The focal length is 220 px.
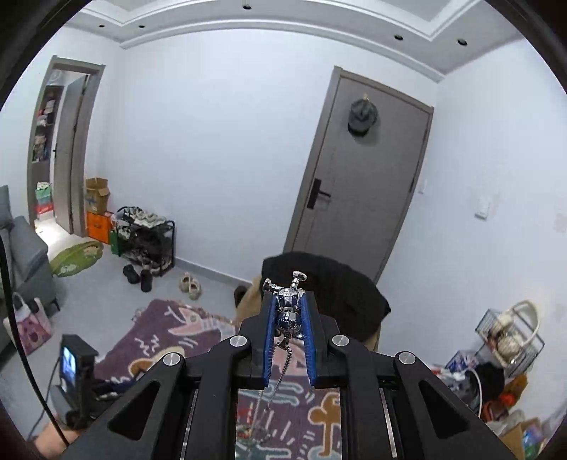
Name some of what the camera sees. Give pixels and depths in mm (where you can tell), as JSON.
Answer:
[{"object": "thin silver chain", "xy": [288, 359]}, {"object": "black coat", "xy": [337, 283], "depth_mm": 756}, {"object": "grey door", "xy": [354, 177], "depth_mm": 1556}]

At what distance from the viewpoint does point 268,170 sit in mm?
1610

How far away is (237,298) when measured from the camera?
1.80 m

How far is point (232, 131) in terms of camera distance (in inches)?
59.58

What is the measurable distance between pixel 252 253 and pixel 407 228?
4.285 feet

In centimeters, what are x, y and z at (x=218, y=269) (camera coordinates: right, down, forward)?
(-63.8, 24.1, 196.3)

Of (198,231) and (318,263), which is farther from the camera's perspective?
(198,231)

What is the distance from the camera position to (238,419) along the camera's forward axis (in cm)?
34.1

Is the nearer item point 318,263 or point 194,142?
point 318,263

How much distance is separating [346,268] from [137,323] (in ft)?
2.41

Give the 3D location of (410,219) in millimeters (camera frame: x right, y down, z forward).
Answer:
(968, -189, 1513)

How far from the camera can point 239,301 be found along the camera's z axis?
178.5 centimetres

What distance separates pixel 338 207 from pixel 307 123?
0.70 meters

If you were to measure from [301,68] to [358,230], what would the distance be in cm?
140.3

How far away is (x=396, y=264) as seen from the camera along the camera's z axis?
5.195ft

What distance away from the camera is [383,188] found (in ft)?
5.12

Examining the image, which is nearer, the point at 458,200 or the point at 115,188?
the point at 458,200

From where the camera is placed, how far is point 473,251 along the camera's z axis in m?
0.76
